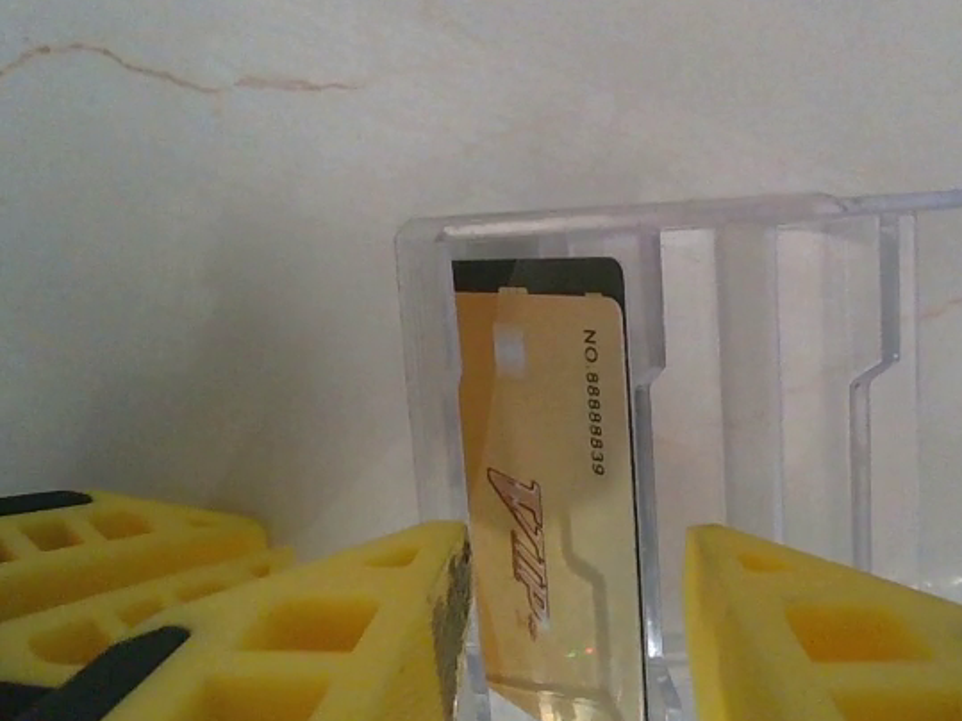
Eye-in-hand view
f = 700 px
* **remaining TCP advance to the black card located at (x=536, y=273):** 4 centimetres
* **the tan credit card located at (x=536, y=466) distance from fingertips:** 3 centimetres
* **Own-frame vertical fingertip shift toward the black card located at (x=536, y=273):** up
